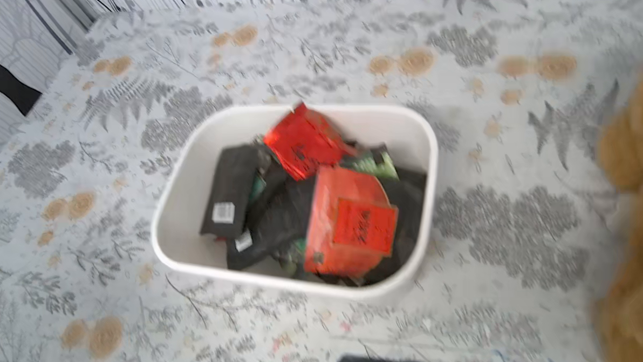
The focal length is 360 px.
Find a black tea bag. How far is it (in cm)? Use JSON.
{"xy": [239, 159], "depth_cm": 35.1}
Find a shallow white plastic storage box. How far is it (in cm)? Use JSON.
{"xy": [390, 125], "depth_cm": 32.6}
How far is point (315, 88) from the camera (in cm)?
44.3
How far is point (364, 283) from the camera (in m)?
0.303
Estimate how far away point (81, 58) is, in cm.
60.5
